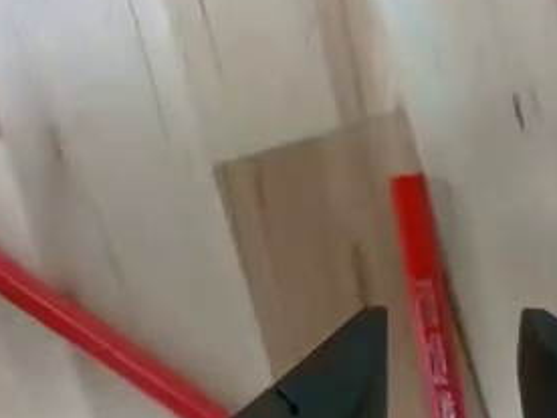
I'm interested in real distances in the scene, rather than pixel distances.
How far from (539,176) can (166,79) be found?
8.2 cm

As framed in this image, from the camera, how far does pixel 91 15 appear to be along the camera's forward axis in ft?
0.50

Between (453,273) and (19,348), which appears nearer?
(453,273)

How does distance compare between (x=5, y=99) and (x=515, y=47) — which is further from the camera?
(x=5, y=99)

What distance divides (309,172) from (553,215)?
0.172ft

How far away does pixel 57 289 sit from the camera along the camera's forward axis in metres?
0.16

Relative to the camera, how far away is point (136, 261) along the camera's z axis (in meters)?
0.15

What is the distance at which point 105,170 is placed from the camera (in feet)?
0.50

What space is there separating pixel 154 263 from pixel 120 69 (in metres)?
0.04

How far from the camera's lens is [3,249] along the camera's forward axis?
160 millimetres

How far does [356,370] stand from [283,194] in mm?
68

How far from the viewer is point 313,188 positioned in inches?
5.56

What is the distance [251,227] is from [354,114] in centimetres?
3.3

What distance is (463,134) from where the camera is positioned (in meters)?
0.13

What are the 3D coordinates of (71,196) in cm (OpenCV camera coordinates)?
(-4.5, -0.3, 15.6)

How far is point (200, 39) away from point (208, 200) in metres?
0.04

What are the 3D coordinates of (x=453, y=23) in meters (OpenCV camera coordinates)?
(0.036, -0.039, 0.132)

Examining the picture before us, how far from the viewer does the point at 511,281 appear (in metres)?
0.13

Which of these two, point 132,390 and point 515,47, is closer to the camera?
point 515,47

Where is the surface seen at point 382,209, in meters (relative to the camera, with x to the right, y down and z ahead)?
(0.022, 0.000, 0.137)

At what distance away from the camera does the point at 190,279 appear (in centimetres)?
14.9
